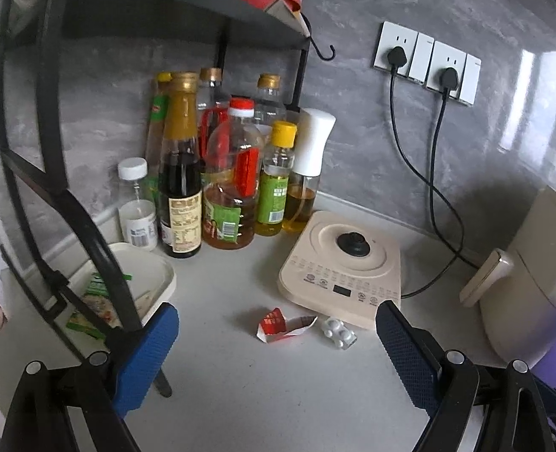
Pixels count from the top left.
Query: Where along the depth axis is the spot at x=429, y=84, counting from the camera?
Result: 32.0 cm, roughly.
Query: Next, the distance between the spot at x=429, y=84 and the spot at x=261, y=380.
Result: Close to 47.1 cm.
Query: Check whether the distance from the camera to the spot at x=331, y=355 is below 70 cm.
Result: yes
